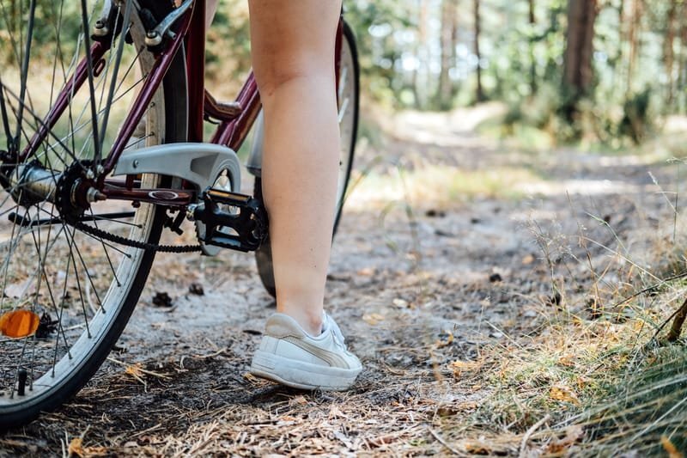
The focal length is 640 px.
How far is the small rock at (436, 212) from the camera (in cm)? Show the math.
Edges: (425, 213), (445, 213)
Real size ≈ 13.5 cm
Size in pixels = 445 - 425 = 20 px
Distance = focal length * real size / size in pixels = 640 * 13.5 / 20 = 432.0 cm
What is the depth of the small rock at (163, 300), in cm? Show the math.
Edges: (151, 299), (172, 299)
Real size ≈ 6.6 cm
Size in pixels = 172 - 151 = 21 px
Distance = focal length * real size / size in pixels = 640 * 6.6 / 21 = 201.1 cm
